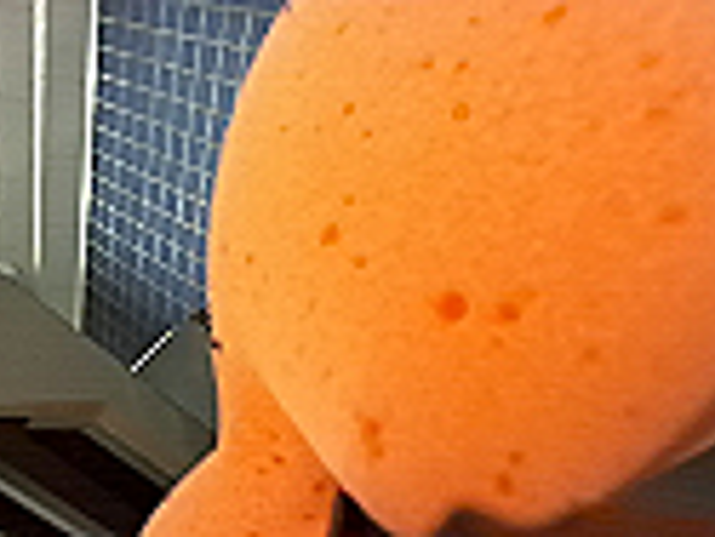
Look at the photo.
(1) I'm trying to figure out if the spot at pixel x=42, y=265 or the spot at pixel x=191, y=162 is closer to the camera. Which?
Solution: The spot at pixel x=191, y=162
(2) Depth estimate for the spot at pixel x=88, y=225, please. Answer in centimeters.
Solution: 109.2 cm
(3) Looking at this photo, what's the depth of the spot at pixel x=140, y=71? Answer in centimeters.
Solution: 89.6 cm
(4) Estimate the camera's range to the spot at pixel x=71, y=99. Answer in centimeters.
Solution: 97.4 cm
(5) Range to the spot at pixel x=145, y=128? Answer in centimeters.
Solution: 91.3 cm
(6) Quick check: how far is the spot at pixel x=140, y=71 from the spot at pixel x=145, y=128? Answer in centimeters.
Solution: 10.4 cm
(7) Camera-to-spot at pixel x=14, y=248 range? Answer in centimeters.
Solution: 98.8 cm
